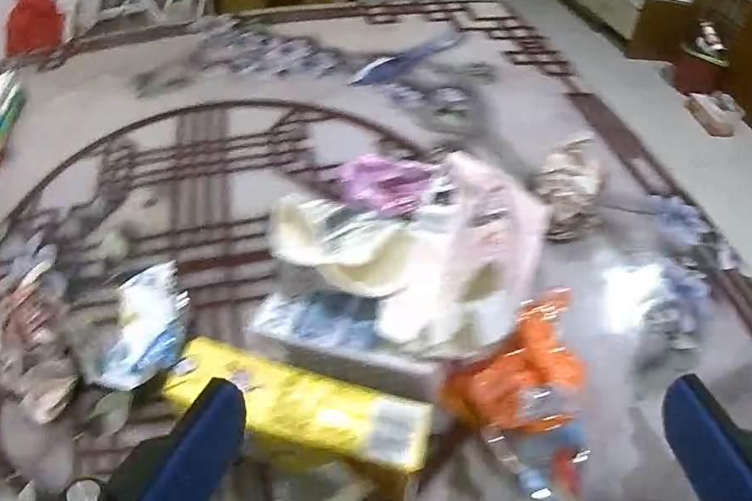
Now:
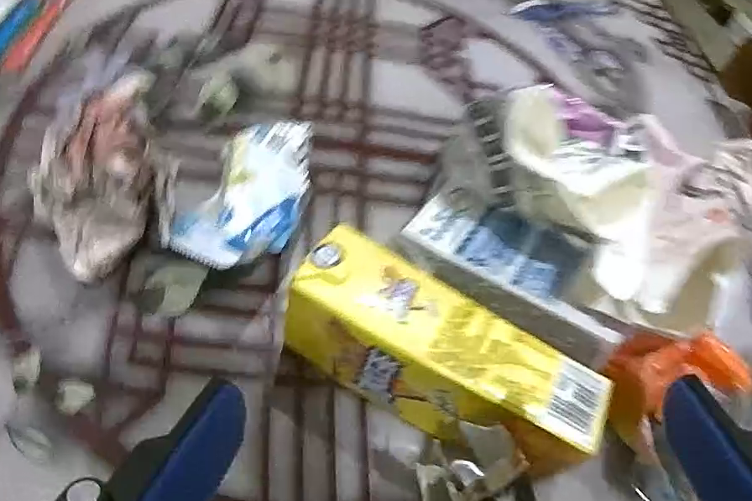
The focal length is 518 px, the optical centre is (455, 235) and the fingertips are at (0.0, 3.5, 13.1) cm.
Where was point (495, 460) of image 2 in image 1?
[339, 488]
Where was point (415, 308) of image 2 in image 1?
[253, 388]
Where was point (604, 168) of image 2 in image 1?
[378, 233]
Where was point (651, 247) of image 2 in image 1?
[441, 284]
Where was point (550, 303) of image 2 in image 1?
[371, 354]
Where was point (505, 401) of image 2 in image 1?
[330, 444]
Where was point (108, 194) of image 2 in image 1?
[43, 356]
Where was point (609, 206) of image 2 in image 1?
[388, 263]
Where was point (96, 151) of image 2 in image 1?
[22, 329]
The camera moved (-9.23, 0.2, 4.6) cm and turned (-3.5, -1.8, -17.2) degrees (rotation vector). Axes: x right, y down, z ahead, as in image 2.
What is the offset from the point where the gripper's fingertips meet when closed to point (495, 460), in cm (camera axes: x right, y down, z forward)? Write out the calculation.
Match in image 1: (339, 488)
Lens distortion: too large to triangulate
Depth by eye ~ 17.6 cm
Right of the camera ~ 1.5 cm
Down from the camera ~ 8.2 cm
Offset = (right, down, depth) - fingertips = (1.5, 8.2, 17.6) - (0.0, 3.5, 13.1) = (1.5, 4.7, 4.5) cm
Between the fingers? no
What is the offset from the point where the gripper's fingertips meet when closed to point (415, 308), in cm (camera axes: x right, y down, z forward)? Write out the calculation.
Match in image 1: (253, 388)
Lens distortion: too large to triangulate
Depth by eye ~ 19.1 cm
Right of the camera = (x - centre x) * depth / focal length = (415 - 455) * 19.1 / 518 = -1.5 cm
Down from the camera = (y - centre y) * depth / focal length = (308 - 235) * 19.1 / 518 = 2.7 cm
Offset = (right, down, depth) - fingertips = (-1.5, 2.7, 19.1) - (0.0, 3.5, 13.1) = (-1.5, -0.8, 6.0) cm
Between the fingers? no
